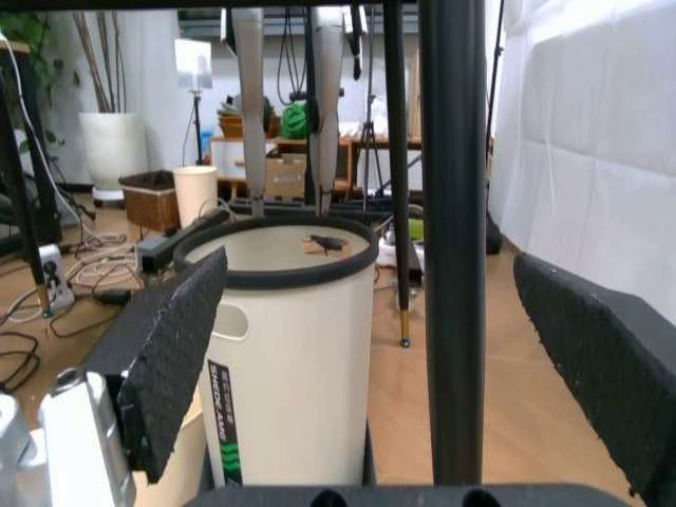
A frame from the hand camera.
Pixel (98, 218) is at a depth of 2.26m.
In this photo, of pixel (134, 396) and pixel (294, 47), the more distant one is pixel (294, 47).
The camera's distance to pixel (494, 317) comes out to 1.20m.
Pixel (279, 193) is at a depth of 2.13m.
The image puts pixel (612, 263) at a depth of 0.94m.
Pixel (252, 53) appears at a camera distance of 1.00m.
